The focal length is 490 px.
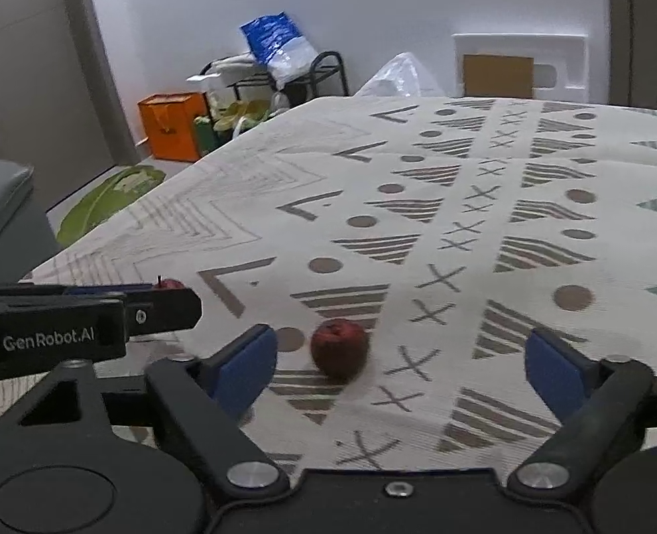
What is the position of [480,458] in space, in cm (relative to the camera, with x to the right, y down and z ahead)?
(5.2, 7.0, 16.3)

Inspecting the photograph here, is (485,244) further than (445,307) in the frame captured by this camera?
Yes

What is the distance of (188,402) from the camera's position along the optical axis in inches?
3.11

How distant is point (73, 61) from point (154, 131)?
63.8 cm

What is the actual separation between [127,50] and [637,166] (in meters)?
2.74

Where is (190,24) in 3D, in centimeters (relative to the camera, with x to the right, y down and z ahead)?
(-69.6, -113.0, 210.5)

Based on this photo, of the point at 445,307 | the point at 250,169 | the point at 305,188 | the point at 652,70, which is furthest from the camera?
the point at 652,70

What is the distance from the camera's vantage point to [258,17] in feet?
5.73

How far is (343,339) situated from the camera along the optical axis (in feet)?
0.67

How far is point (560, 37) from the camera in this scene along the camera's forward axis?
1317mm

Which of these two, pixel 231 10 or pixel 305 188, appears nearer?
pixel 305 188

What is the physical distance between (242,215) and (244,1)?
1912mm

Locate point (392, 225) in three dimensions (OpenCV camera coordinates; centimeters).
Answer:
(3.7, -2.4, 28.6)

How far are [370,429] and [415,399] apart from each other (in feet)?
0.07

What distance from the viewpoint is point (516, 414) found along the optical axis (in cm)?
17.3

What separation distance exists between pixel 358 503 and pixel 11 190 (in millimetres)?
1599

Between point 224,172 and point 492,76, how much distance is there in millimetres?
1364

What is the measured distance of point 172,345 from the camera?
24.7cm

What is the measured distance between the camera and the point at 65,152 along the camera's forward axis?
239.7 cm

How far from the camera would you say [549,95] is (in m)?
1.43

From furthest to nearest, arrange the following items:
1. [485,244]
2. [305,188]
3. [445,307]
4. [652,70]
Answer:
[652,70] → [305,188] → [485,244] → [445,307]

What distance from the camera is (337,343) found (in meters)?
0.20

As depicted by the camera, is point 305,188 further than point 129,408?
Yes
